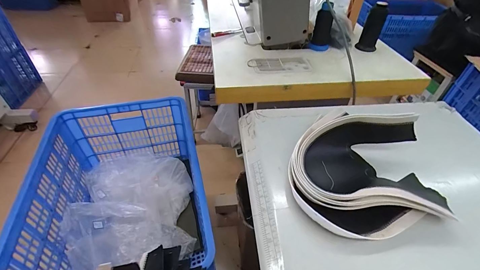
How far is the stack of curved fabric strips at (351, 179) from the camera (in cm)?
40.1
